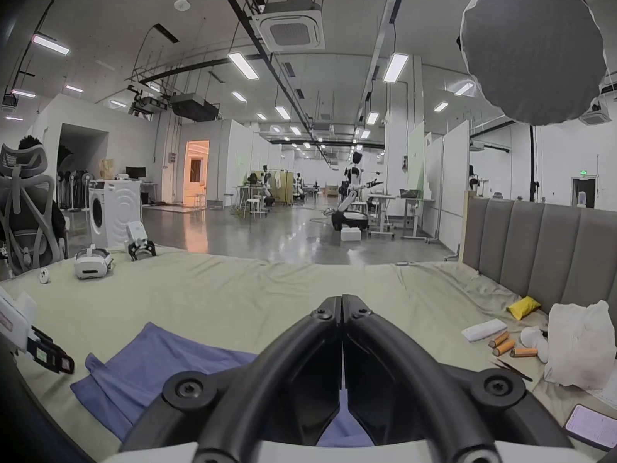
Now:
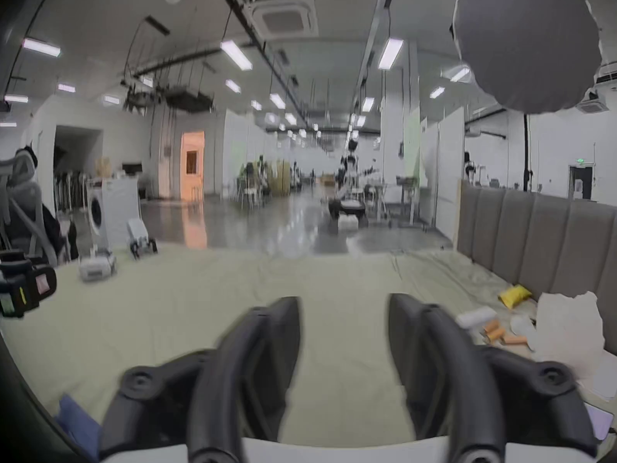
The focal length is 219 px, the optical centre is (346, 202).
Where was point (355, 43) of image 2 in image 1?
[360, 57]
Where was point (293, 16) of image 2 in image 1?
[300, 29]
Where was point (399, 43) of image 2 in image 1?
[403, 58]
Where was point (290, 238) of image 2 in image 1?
[291, 248]
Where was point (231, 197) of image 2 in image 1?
[233, 205]
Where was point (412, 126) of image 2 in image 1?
[417, 140]
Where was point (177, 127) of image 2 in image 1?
[182, 134]
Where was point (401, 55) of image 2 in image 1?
[406, 69]
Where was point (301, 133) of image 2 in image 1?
[306, 144]
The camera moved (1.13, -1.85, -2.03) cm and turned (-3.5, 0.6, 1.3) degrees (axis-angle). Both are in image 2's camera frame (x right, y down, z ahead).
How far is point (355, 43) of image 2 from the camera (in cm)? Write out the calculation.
Match in image 1: (360, 57)
Lens distortion: too large to triangulate
Depth ≈ 527.5 cm
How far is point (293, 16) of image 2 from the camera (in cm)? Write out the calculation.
Match in image 1: (300, 29)
Lens distortion: too large to triangulate
Depth ≈ 241.8 cm
